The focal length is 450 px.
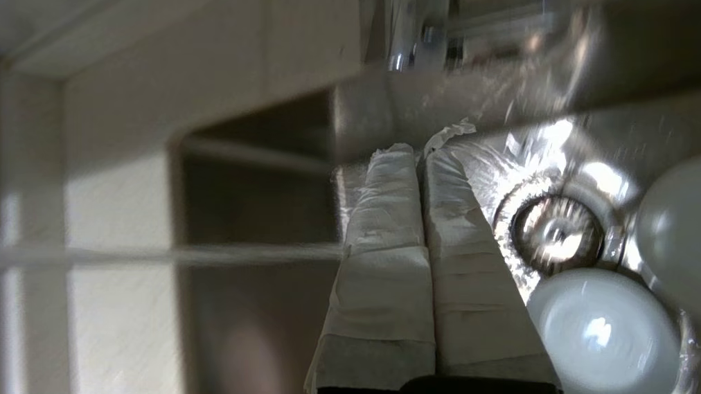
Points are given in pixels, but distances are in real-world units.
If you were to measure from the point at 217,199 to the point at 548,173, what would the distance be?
12.14 inches

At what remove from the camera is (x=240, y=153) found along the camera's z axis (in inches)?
16.74

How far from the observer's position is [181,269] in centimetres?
37.0

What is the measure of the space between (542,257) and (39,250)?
1.570 feet

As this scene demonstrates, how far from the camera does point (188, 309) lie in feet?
1.214

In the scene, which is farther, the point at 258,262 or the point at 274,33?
the point at 258,262

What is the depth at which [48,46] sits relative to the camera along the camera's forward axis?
1.335ft

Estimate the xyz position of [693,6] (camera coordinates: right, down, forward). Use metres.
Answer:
(0.179, -0.100, 0.221)

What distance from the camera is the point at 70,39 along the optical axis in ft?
1.302

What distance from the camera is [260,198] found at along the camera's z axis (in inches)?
17.77

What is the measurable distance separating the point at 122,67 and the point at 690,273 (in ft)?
1.676

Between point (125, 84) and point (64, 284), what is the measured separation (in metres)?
0.205

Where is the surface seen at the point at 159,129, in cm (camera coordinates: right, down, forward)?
(-15.8, -5.6, 37.8)

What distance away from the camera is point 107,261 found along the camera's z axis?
1.358ft

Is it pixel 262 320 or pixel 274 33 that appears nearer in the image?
pixel 274 33

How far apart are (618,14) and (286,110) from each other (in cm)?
21.9

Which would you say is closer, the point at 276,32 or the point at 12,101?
the point at 276,32

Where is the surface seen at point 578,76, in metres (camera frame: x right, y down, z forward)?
(0.167, -0.088, 0.317)

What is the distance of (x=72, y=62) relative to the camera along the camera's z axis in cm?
43.3

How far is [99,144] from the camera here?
426 millimetres

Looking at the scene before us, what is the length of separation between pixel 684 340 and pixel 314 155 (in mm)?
377
